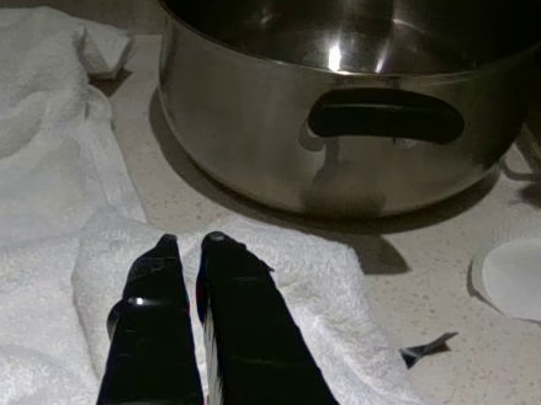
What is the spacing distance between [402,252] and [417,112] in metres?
0.13

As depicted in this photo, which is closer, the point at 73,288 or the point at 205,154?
the point at 73,288

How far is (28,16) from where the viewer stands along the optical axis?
2.125 feet

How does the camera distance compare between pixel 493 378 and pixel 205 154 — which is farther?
pixel 205 154

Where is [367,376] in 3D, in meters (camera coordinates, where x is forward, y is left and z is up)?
(0.347, -0.042, -0.077)

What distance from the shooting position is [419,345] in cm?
44.4

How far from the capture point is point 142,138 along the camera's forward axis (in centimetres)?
57.8

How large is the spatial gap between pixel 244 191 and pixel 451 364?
166mm

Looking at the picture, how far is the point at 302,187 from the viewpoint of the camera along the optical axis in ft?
1.61

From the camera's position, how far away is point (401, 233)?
0.52 meters

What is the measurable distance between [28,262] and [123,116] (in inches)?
7.32

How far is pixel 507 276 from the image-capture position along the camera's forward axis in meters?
0.49

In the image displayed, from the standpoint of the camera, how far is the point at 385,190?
48.9 cm

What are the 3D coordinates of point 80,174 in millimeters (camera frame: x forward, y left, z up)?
(528, 130, 19)

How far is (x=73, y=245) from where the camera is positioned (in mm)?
460

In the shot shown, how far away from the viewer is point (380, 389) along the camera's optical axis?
34.5 cm

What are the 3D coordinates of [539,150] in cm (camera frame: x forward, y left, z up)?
(59.4, -18.3, 3.3)

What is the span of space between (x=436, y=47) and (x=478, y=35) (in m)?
0.03

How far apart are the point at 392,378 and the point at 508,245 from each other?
0.625 ft

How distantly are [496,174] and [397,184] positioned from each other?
5.09 inches
